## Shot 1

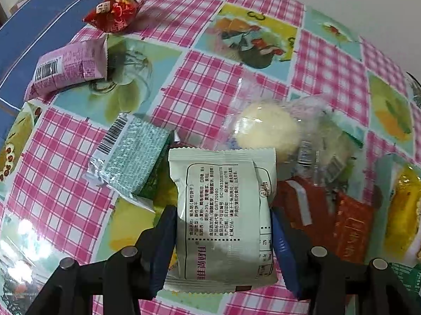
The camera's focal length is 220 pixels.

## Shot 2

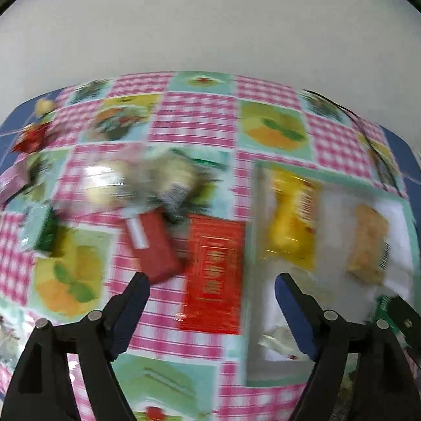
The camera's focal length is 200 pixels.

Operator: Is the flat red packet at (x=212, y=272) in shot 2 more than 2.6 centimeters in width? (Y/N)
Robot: Y.
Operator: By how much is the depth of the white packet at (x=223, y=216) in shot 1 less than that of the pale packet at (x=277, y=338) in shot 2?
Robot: 5.6 centimeters.
